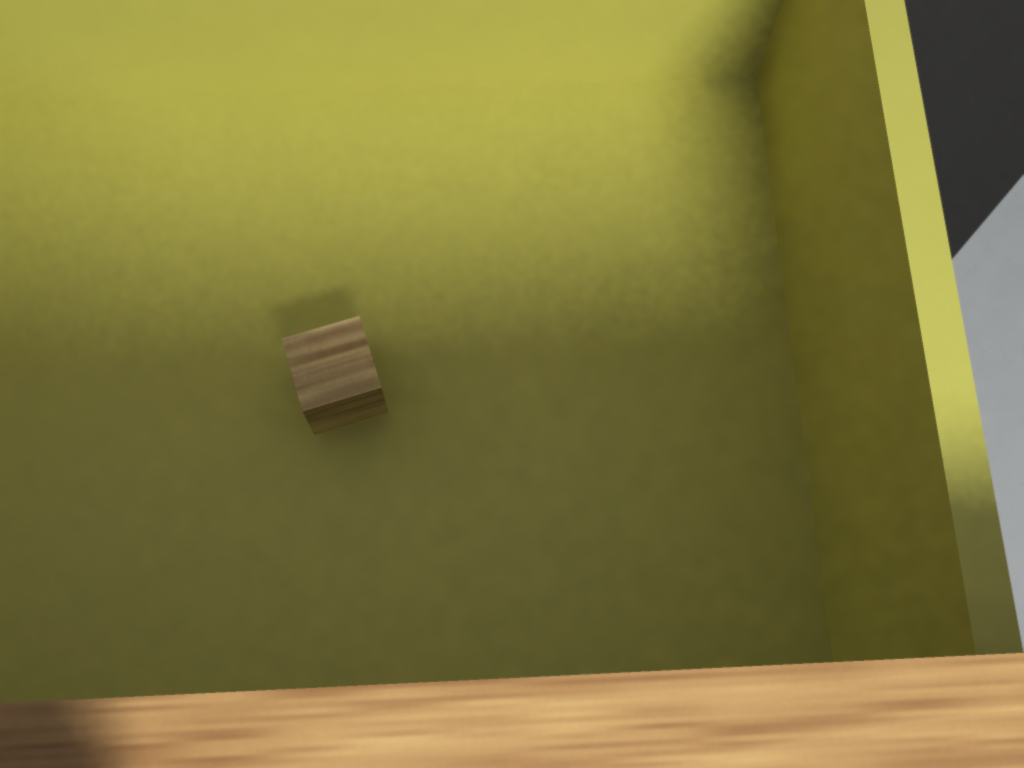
- depth of the spot at (1003, 442)
Roughly is fine. Reply in plain English.
- It's roughly 1.53 m from the lens.
- Give me the range from the camera to the spot at (968, 270). Roughly is fine. Reply in plain English.
- That's 1.61 m.
- Who's farther from the camera here, the block at (335, 375) or the spot at (951, 767)? Reply in plain English.
- The block at (335, 375), I'd say.
- Distance of the spot at (400, 70) from camera < 0.4 m?
- Yes.
